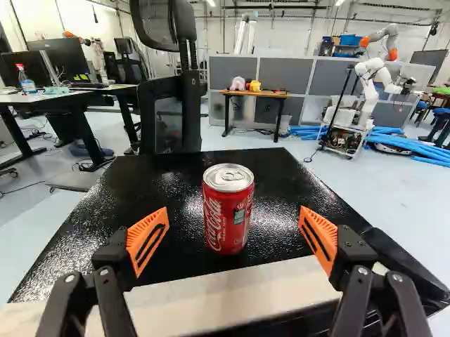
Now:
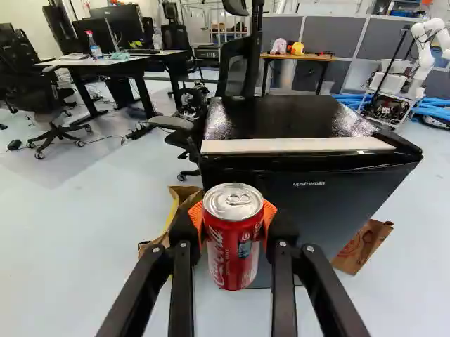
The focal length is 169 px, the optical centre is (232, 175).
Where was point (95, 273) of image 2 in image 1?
out of view
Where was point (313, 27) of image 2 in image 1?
[268, 67]
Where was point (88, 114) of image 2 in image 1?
[19, 154]
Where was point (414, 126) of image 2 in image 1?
[368, 153]
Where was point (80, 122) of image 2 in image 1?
[6, 165]
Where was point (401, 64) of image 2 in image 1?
[349, 99]
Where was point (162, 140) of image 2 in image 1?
hidden
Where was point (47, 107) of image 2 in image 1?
out of view
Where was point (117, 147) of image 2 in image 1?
[46, 195]
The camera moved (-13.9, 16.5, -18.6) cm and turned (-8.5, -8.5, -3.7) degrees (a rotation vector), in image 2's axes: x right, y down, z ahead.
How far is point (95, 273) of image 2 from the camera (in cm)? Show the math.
In image 1: out of view, so can't triangulate
Depth ≈ 89.3 cm
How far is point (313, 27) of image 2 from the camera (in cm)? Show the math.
In image 1: (268, 67)
Lens distortion: small
Corrected for the turn = (268, 67) rotated by (8.5, 8.5, 3.7) degrees = (311, 25)
Shift in x = 311 - 313 = -2 px, too small to triangulate
Depth ≈ 248.6 cm
